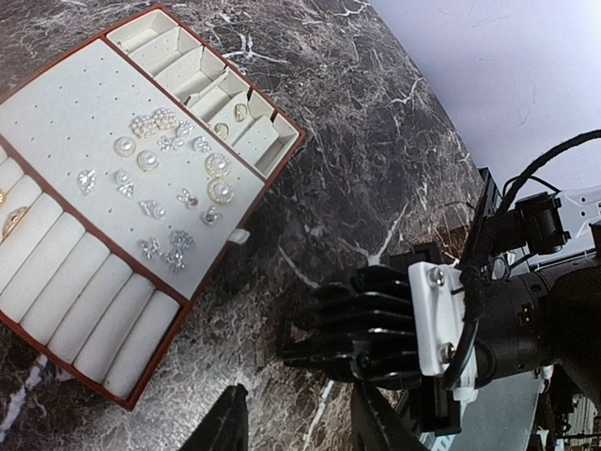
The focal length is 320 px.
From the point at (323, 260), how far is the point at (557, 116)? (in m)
Approximately 0.591m
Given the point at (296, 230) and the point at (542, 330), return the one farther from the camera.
The point at (296, 230)
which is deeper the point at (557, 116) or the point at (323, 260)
The point at (557, 116)
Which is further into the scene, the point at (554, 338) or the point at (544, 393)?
The point at (544, 393)
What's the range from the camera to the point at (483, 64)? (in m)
Approximately 0.494m
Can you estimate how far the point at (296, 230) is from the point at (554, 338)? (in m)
Approximately 0.183m
